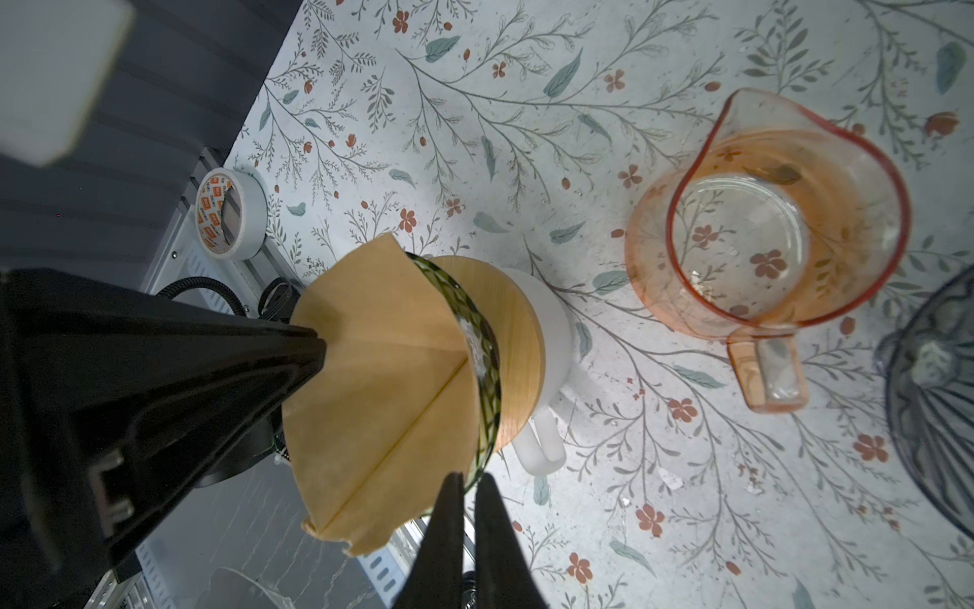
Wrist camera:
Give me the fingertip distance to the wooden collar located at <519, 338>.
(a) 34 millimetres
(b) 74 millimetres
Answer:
(b)
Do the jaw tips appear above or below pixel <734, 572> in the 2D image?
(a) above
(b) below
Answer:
(a)
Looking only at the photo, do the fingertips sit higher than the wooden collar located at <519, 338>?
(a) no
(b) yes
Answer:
(a)
